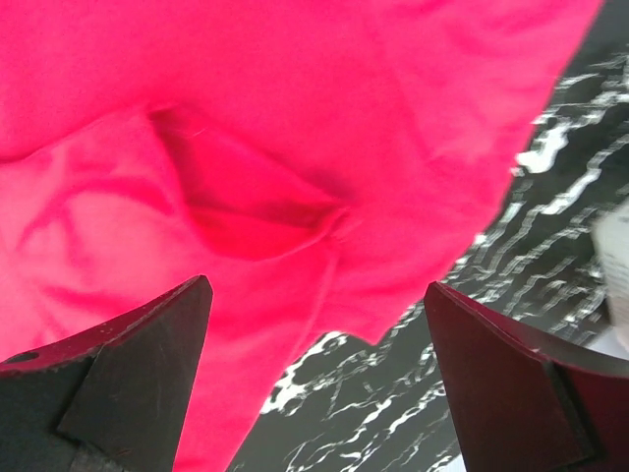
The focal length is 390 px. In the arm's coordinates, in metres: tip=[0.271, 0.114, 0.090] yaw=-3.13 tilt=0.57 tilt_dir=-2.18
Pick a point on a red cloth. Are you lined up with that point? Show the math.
Red cloth: pixel (311, 154)
Spot straight below the gripper: (272, 231)
Offset right in the picture ≈ 0.026 m
Offset up in the picture ≈ 0.037 m
Picture right, in the arm's axes = (cos(yaw), sin(yaw)) = (cos(-3.13), sin(-3.13)) = (-1.000, -0.012)
Picture up, in the arm's axes = (-sin(yaw), cos(yaw)) = (0.012, -1.000)
Move = offset right × picture right + offset up × picture up = 0.026 × (-1.000, -0.012) + 0.037 × (0.012, -1.000) = (-0.026, -0.037) m
New position = tip + move = (0.271, 0.114) + (-0.026, -0.037) = (0.245, 0.077) m
Length of the move = √((-0.026)² + (-0.037)²) = 0.045 m
Lined up (within 0.02 m)? 0.045 ≥ 0.02, so no
